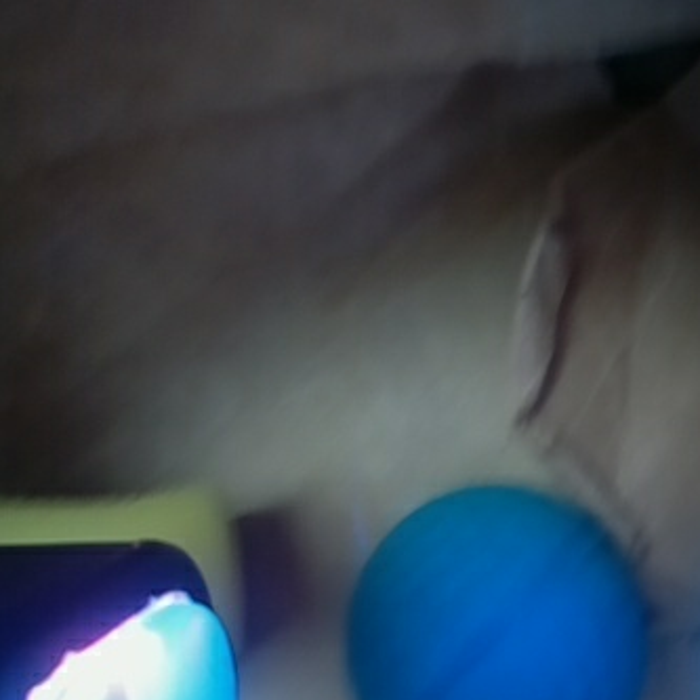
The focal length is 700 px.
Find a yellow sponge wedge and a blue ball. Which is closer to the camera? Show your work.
Yellow sponge wedge: pixel (186, 520), depth ≈ 9.9 cm
Blue ball: pixel (499, 614), depth ≈ 7.9 cm
Compare the depths: 7.9 < 9.9
Answer: blue ball
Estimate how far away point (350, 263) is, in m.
0.12
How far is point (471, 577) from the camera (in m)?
0.08
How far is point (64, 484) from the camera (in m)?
0.12
